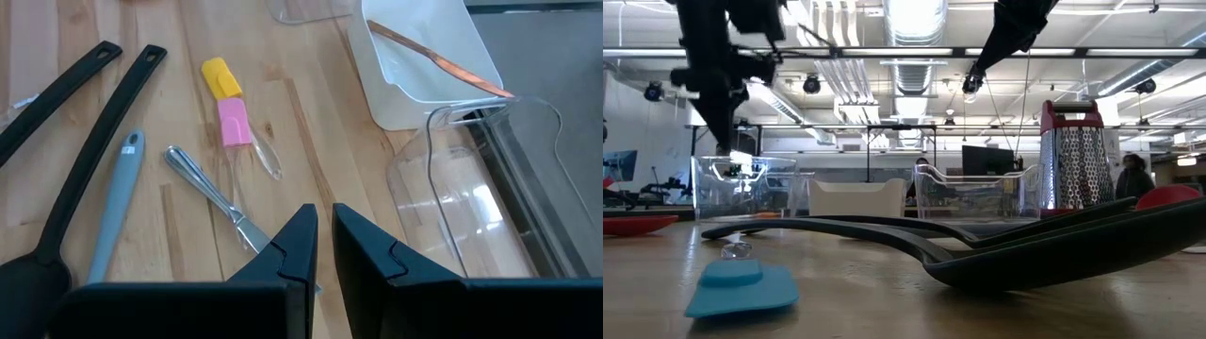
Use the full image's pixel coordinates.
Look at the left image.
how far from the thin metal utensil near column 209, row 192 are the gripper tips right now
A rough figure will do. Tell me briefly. It measures 23 cm.
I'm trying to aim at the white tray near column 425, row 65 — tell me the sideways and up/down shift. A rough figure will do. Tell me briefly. That's 17 cm right and 4 cm up.
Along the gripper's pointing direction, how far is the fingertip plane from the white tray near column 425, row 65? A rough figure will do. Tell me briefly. Roughly 36 cm ahead of the tips.
